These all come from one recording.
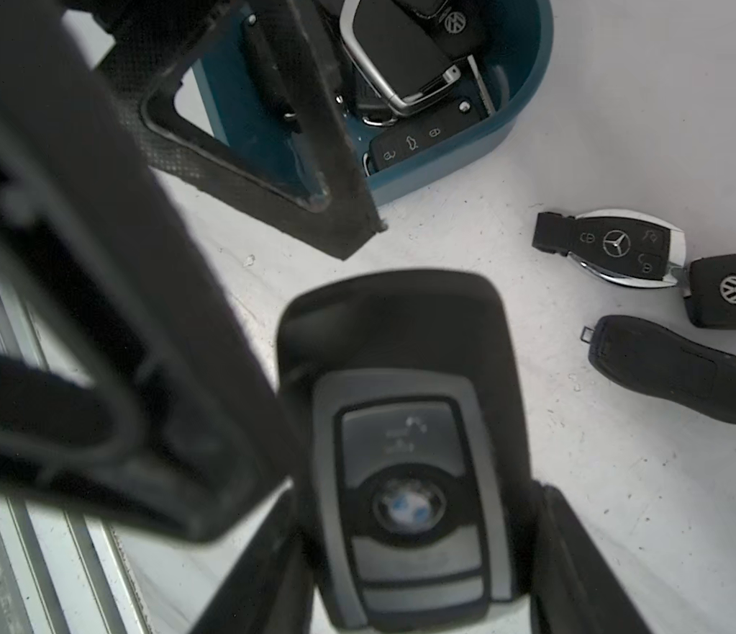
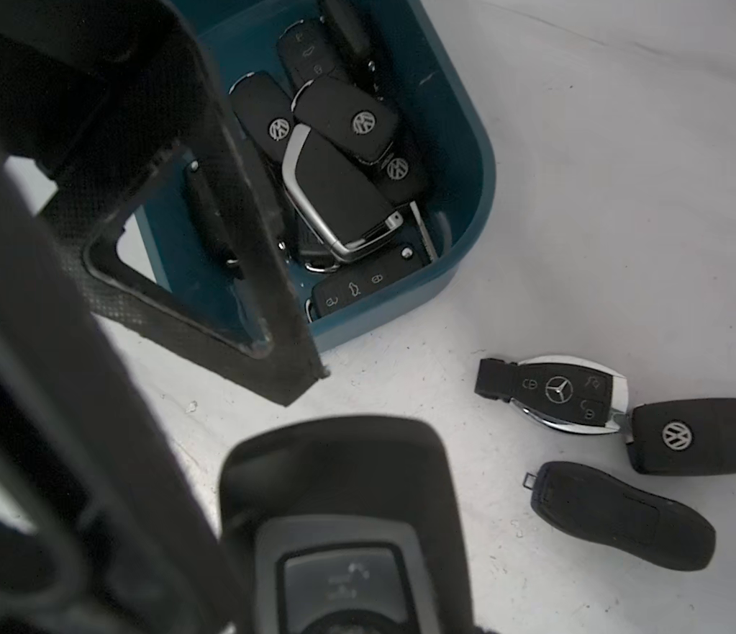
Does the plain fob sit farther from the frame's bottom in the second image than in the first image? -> no
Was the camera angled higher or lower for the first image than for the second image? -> lower
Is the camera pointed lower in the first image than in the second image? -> yes
